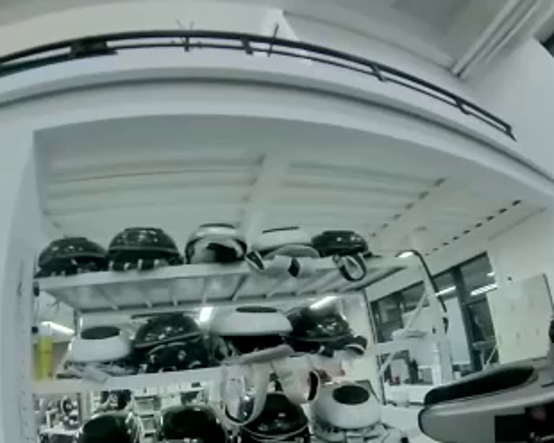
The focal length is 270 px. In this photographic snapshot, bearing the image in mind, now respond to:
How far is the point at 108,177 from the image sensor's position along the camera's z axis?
1.843m

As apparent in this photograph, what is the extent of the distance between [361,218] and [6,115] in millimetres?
3359

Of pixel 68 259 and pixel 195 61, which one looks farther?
pixel 195 61

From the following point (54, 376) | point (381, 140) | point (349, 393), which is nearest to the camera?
point (54, 376)

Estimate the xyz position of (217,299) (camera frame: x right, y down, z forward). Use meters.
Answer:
(-0.355, 0.458, 1.552)

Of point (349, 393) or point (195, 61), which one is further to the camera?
point (195, 61)

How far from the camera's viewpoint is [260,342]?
3.108 ft

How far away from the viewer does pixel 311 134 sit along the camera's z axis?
1679mm

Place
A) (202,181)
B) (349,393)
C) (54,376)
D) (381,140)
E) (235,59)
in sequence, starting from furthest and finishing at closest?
(202,181) > (381,140) > (235,59) > (349,393) > (54,376)

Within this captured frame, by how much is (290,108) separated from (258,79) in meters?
0.247

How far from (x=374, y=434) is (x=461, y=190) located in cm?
269.4

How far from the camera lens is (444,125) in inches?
84.38

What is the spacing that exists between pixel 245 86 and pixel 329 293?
138.6 centimetres

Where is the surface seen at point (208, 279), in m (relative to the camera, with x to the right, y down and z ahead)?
(-0.311, 0.257, 1.193)

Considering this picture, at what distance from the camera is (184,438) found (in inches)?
29.75

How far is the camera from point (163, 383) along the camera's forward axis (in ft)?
2.537

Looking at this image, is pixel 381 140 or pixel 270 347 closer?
pixel 270 347

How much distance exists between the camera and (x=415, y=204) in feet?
10.524

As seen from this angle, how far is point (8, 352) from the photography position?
1.906 ft

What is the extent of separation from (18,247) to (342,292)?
1895mm

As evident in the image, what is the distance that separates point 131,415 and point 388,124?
7.587ft

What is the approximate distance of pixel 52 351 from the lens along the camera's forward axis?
0.737 metres

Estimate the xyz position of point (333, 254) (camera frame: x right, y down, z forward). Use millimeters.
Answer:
(286, 159, 1392)
